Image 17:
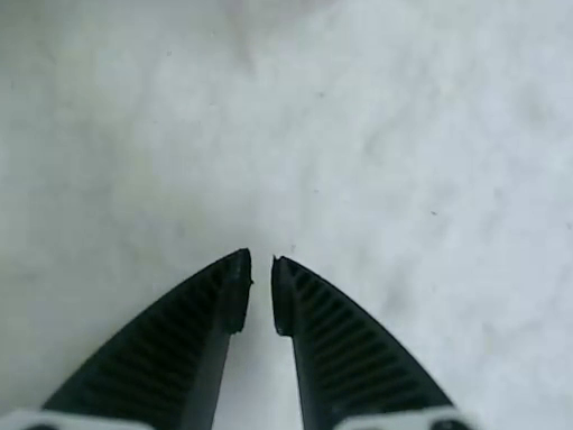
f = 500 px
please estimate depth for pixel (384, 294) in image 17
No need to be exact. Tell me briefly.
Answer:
Seen from the camera, pixel (384, 294) in image 17 lies at a depth of 139 millimetres.
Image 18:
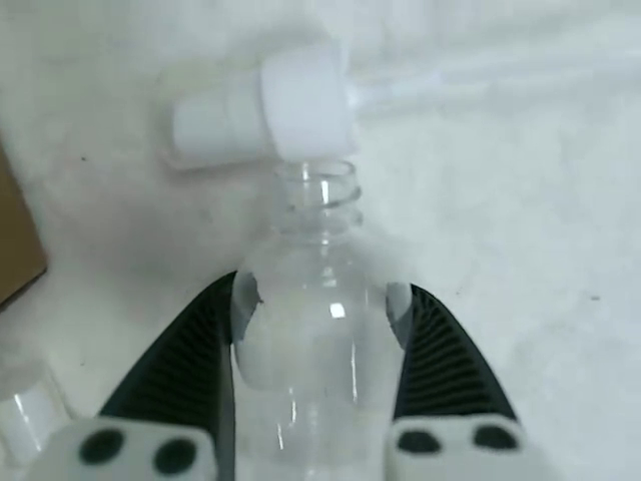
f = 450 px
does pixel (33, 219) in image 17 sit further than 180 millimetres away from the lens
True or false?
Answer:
false
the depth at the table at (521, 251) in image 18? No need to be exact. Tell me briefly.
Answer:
Measured from the camera, the table at (521, 251) in image 18 is 121 millimetres away.
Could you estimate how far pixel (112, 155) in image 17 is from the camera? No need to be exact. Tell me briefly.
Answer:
Measured from the camera, pixel (112, 155) in image 17 is 144 millimetres away.
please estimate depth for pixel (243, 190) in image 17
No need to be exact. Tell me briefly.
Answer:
From the lens, pixel (243, 190) in image 17 is about 141 millimetres away.
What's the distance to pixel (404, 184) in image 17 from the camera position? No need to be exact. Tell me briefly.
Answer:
The depth of pixel (404, 184) in image 17 is 140 millimetres.
